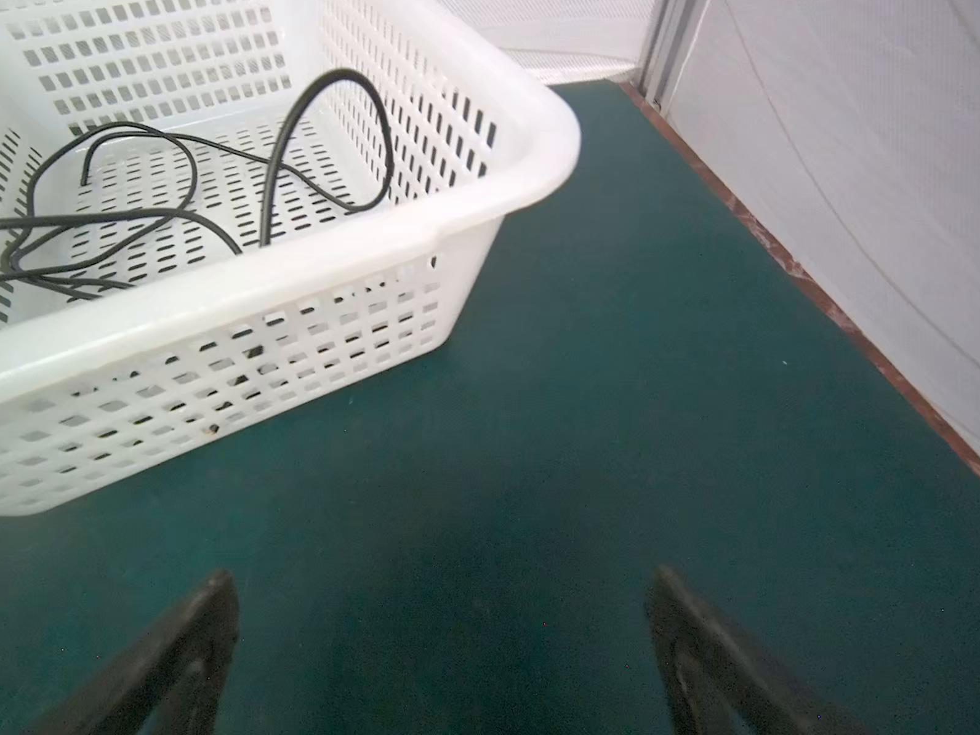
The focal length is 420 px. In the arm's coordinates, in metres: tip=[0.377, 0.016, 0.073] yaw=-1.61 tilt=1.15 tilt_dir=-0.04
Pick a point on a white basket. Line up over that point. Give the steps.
White basket: pixel (10, 420)
Going straight down, the gripper lands at: (441, 630)
Offset right in the picture ≈ -0.109 m
Offset up in the picture ≈ 0.036 m
Picture right, in the arm's axes = (cos(yaw), sin(yaw)) = (cos(-1.61), sin(-1.61)) = (-0.039, -0.999)
Picture up, in the arm's axes = (-sin(yaw), cos(yaw)) = (0.999, -0.039)
Move = offset right × picture right + offset up × picture up = -0.109 × (-0.039, -0.999) + 0.036 × (0.999, -0.039) = (0.040, 0.107) m
Goal = tip + move = (0.377, 0.016) + (0.040, 0.107) = (0.417, 0.123) m
Distance to move = √(0.040² + 0.107²) = 0.114 m
Lined up before moving (within 0.02 m)? 0.114 ≥ 0.02, so no
